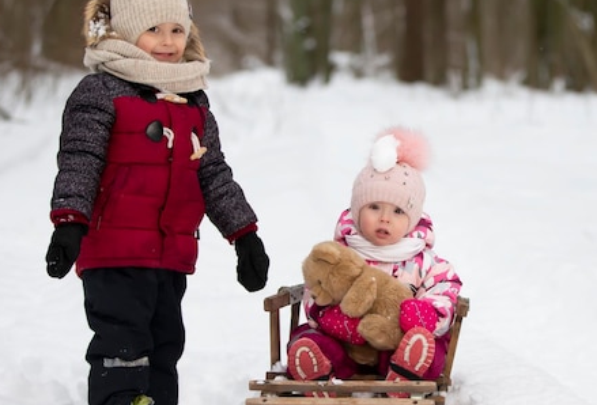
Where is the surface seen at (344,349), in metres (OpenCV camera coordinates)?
(0.18, 0.58, 3.68)

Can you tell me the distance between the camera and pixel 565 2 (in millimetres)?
13386

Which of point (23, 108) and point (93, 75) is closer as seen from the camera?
point (93, 75)

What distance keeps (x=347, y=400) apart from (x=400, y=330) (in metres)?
0.42

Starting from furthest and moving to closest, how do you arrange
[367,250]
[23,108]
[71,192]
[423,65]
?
1. [423,65]
2. [23,108]
3. [367,250]
4. [71,192]

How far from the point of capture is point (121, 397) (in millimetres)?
3348

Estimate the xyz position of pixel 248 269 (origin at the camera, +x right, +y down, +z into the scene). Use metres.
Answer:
(-0.19, 0.25, 3.47)

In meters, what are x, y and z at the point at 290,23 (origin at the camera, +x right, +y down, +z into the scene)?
(-0.15, -3.33, 17.42)

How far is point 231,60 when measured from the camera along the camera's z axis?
36146 mm

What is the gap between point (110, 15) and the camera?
11.6 feet

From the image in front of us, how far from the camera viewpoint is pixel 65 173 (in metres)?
3.16

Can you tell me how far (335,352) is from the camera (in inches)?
142

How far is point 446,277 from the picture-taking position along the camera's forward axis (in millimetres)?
3671

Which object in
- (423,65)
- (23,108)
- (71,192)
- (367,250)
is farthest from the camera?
(423,65)

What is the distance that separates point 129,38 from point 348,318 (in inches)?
52.4

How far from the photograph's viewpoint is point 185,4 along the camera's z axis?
355cm

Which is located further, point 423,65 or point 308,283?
point 423,65

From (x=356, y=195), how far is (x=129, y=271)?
0.99 meters

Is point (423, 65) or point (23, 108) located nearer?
point (23, 108)

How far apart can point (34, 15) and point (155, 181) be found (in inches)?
439

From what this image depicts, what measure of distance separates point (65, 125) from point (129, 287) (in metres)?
0.60

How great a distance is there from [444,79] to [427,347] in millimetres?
13724

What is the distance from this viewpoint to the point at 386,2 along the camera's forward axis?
29348mm
